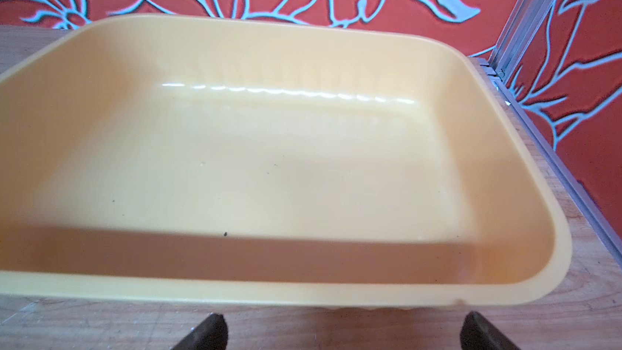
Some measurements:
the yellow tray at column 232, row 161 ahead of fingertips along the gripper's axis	5.9 inches
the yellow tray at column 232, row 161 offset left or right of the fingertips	left 4.2 inches
